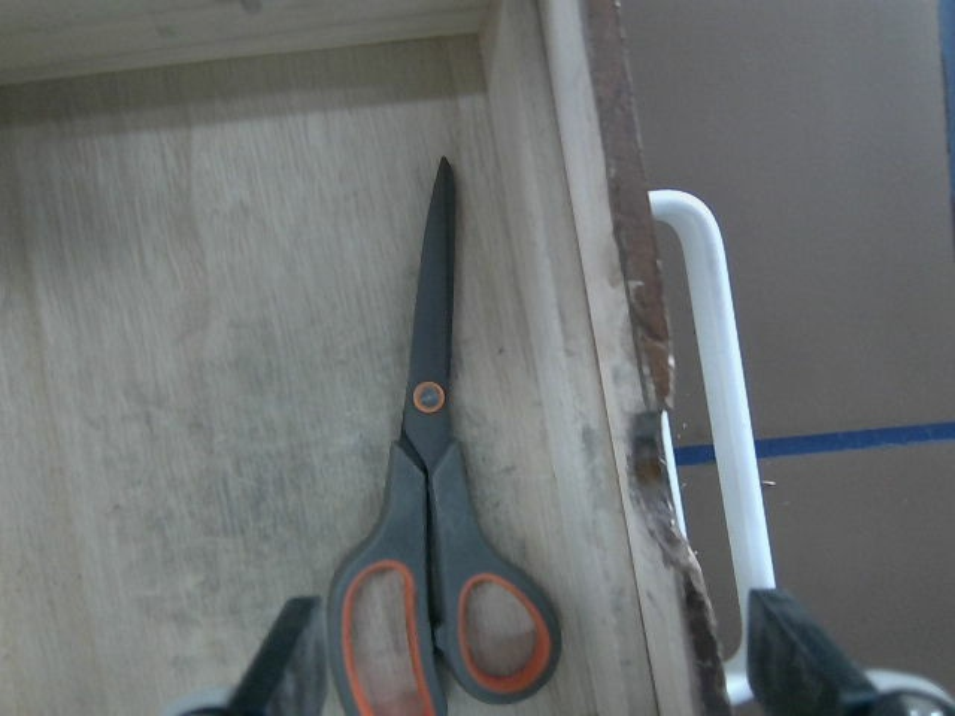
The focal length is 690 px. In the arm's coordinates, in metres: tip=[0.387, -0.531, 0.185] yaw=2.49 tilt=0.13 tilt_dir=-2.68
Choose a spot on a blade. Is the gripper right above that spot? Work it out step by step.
Blade: pixel (426, 428)
Spot straight below the gripper: (503, 529)
Offset right in the image ≈ -0.026 m
Offset up in the image ≈ 0.036 m
Image right, in the arm's axes = (cos(yaw), sin(yaw)) = (cos(2.49), sin(2.49)) = (-0.795, 0.606)
Image up, in the arm's axes = (-sin(yaw), cos(yaw)) = (-0.606, -0.795)
Move = offset right × image right + offset up × image up = -0.026 × (-0.795, 0.606) + 0.036 × (-0.606, -0.795) = (-0.001, -0.044) m
New position = tip + move = (0.387, -0.531) + (-0.001, -0.044) = (0.386, -0.575) m
Length of the move = √((-0.001)² + (-0.044)²) = 0.044 m
Lined up (within 0.02 m)? 0.044 ≥ 0.02, so no
